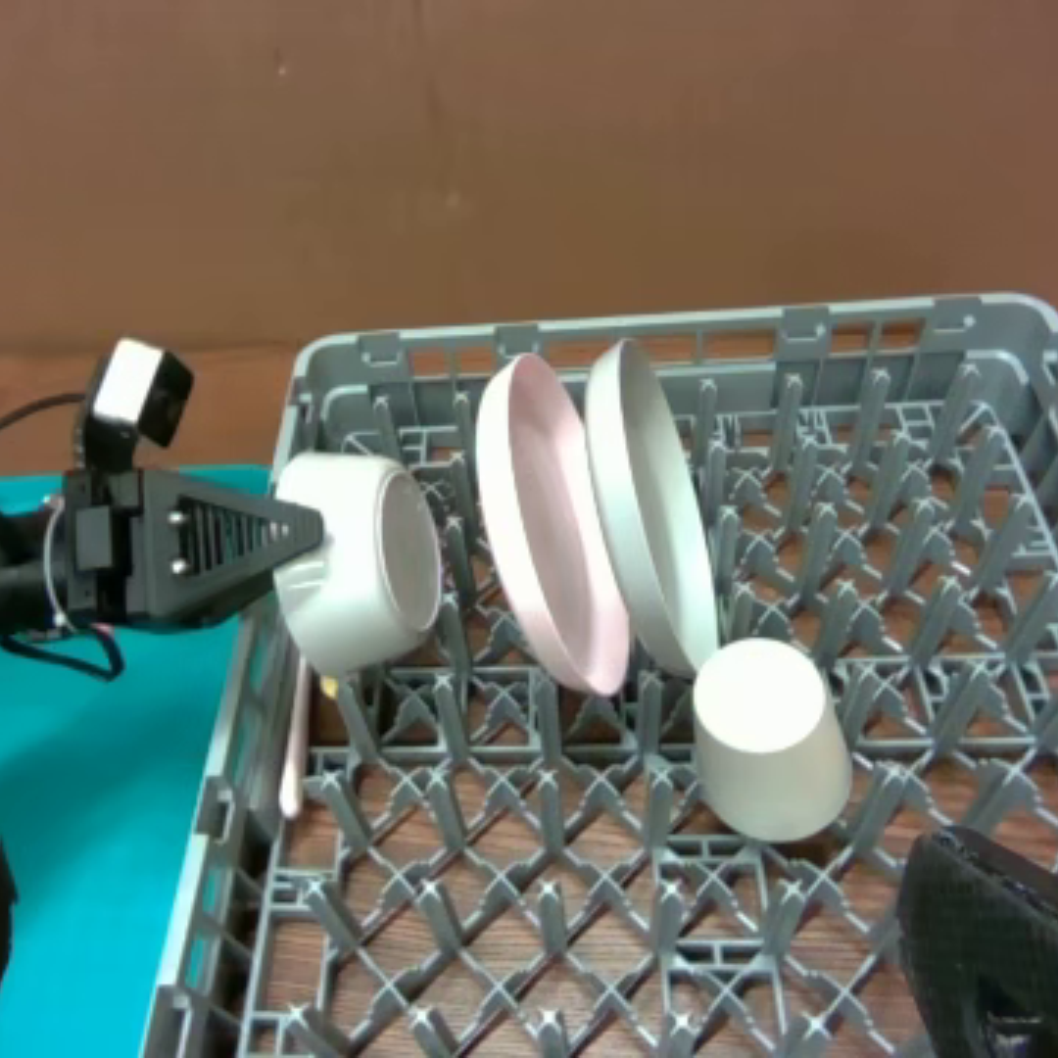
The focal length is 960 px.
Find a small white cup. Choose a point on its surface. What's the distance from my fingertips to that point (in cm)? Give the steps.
Where the fingertips would meet: at (450, 875), depth ~ 9.5 cm
Small white cup: at (360, 589), depth ~ 45.1 cm
Forward = object depth - fingertip depth = 45.1 - 9.5 = 35.6 cm
Right of the fingertips ~ -4.3 cm
Down from the fingertips ~ -0.4 cm
Distance = sqrt(forward**2 + right**2 + down**2) = sqrt(35.6**2 + (-4.3)**2 + (-0.4)**2) = 35.9 cm
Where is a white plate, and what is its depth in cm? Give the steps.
Pixel: (621, 454)
Edges: (609, 351), (690, 673)
Span in pixels = sqrt((690 - 609)**2 + (673 - 351)**2) = 332 px
Actual span ~ 16.0 cm
Distance = focal length * actual span / span in pixels = 960 * 16.0 / 332 = 46.3 cm
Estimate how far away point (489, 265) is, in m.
0.738
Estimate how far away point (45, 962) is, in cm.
51.4
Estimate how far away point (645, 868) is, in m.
0.490
